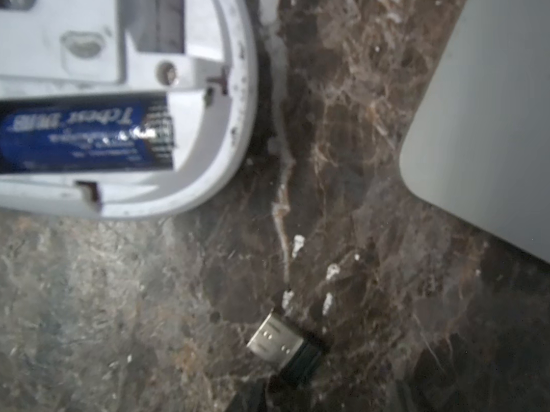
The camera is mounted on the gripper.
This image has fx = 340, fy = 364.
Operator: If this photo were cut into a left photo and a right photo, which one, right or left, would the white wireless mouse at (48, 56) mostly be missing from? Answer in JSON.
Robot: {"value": "right"}
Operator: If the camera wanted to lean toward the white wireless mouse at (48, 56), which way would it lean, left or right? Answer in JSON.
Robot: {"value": "left"}
